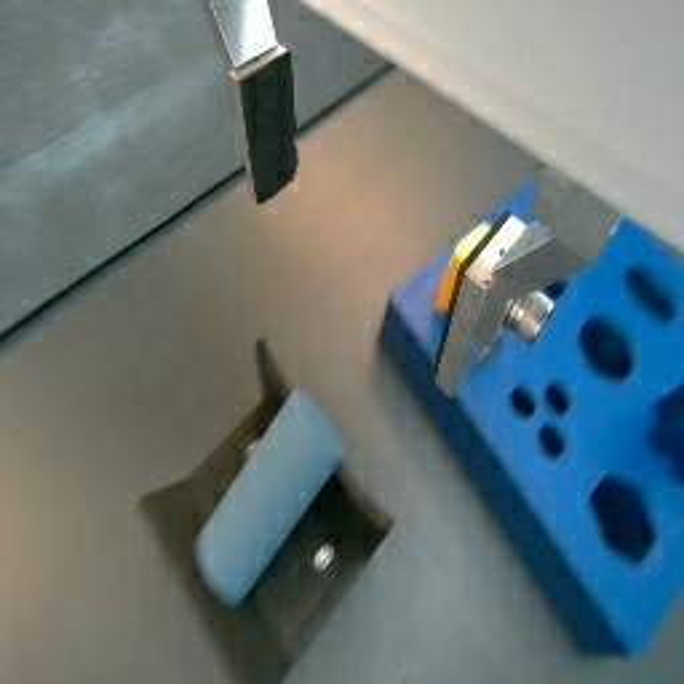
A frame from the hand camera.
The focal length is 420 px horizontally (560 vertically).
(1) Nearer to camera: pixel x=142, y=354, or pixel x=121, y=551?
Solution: Pixel x=121, y=551
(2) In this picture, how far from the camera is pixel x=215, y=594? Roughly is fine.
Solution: About 256mm
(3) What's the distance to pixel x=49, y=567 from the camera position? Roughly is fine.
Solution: About 279mm
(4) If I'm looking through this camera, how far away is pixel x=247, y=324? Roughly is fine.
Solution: About 359mm
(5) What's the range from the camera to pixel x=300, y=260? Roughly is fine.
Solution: About 387mm
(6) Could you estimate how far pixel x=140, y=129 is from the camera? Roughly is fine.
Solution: About 367mm
